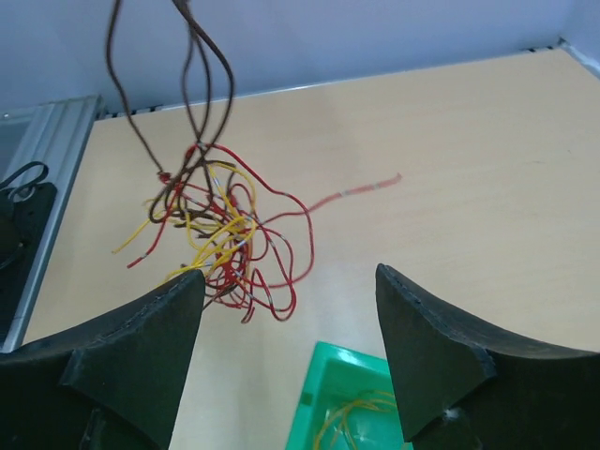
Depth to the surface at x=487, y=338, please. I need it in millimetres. around 77mm
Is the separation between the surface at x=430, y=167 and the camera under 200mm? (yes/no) no
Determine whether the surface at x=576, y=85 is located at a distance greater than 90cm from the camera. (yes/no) no
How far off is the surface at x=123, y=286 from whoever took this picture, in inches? around 14.2in
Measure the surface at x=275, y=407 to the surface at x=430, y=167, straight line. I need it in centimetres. around 30.0cm
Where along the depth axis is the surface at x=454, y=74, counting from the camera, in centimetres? around 52.8cm
